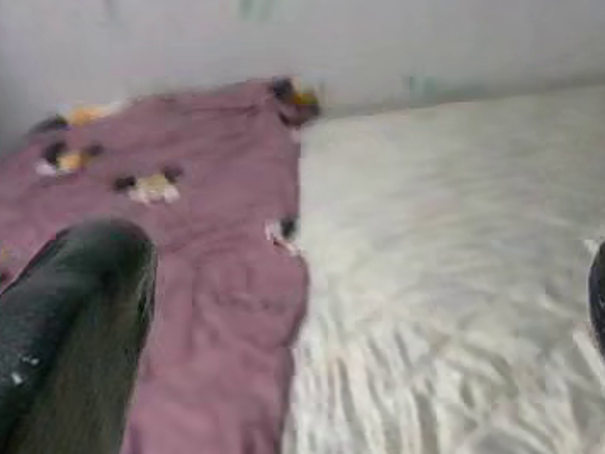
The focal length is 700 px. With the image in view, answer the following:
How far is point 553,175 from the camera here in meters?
1.03

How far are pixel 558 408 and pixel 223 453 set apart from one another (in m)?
0.30

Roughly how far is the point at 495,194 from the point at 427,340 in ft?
1.17

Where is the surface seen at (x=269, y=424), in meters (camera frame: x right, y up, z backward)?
(-0.031, -0.183, -0.646)

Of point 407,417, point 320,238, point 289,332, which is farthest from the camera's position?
point 320,238

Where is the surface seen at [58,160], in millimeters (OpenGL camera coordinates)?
(-450, 123, -1291)

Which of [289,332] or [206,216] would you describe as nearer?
[289,332]

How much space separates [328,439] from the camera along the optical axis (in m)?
0.64

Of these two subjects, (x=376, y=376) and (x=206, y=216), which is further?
(x=206, y=216)

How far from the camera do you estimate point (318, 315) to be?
812 millimetres

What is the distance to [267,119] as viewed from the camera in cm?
134.0

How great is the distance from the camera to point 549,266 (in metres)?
0.82

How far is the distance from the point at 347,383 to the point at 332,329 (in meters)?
0.09

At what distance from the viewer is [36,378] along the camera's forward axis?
65 millimetres

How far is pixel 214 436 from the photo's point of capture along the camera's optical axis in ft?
2.05

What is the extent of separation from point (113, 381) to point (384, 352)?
0.67 m

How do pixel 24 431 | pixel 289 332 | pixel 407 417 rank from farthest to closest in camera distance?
pixel 289 332, pixel 407 417, pixel 24 431

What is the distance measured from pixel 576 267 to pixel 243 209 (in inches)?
18.91

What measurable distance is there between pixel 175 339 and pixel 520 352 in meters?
0.38

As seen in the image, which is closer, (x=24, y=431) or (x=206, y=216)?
(x=24, y=431)

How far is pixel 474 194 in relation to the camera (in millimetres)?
1021

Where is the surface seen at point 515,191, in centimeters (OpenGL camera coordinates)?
(31.7, 5.3, -101.2)

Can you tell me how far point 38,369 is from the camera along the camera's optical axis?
66mm
